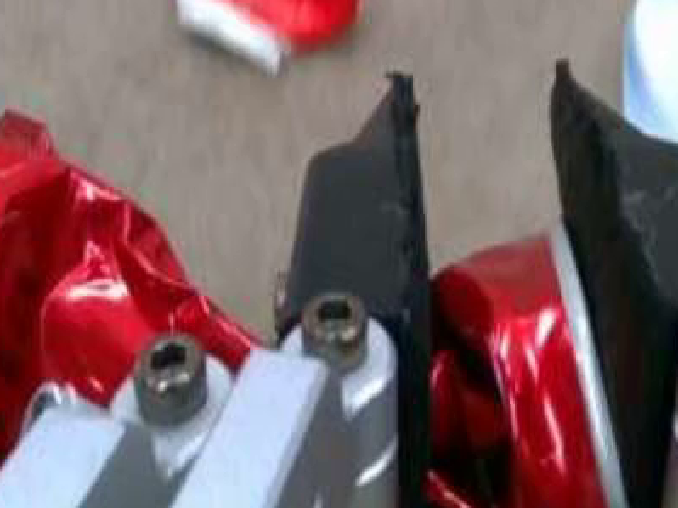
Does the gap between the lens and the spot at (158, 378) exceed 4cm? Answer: yes
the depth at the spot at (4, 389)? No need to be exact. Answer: About 5in.
